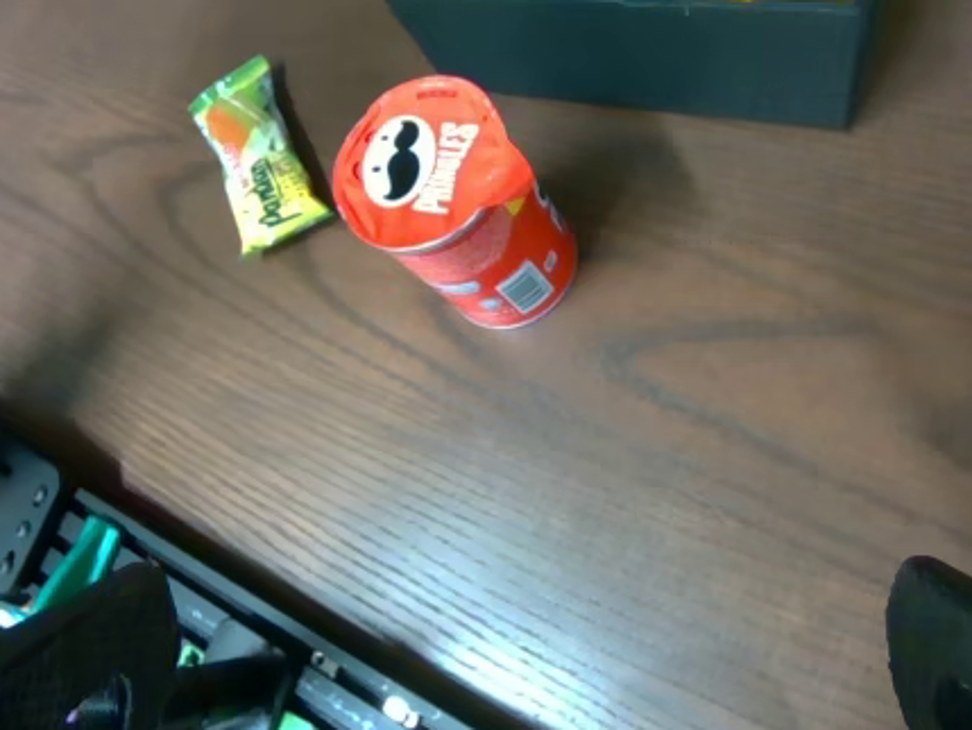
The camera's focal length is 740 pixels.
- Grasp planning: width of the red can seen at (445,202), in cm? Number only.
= 6
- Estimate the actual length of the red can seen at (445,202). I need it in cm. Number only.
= 11
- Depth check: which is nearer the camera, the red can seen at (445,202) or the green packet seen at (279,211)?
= red can
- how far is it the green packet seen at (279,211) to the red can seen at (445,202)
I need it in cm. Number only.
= 17
